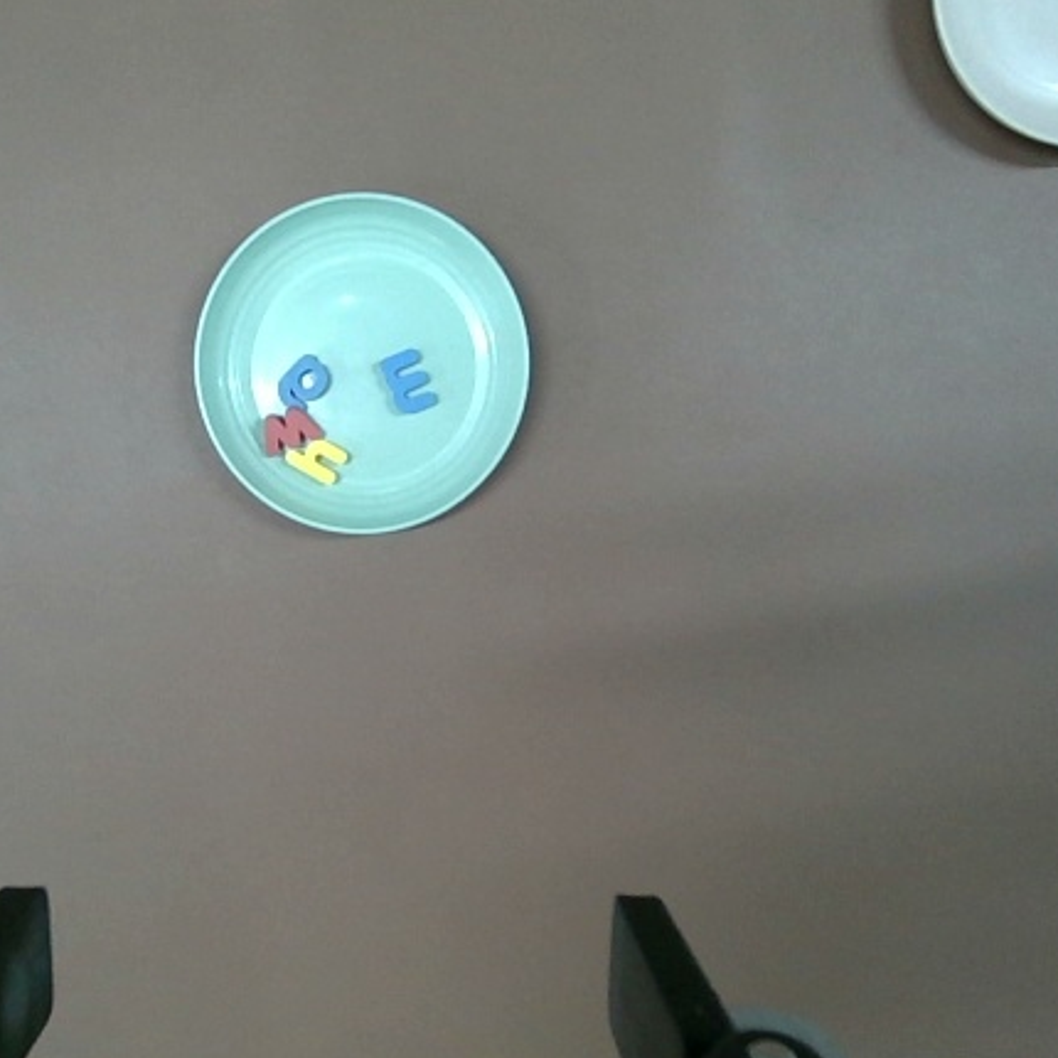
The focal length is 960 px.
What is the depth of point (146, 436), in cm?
59.8
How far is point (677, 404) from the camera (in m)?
0.592
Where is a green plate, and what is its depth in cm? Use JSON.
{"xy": [367, 286], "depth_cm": 57.9}
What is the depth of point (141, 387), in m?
0.595
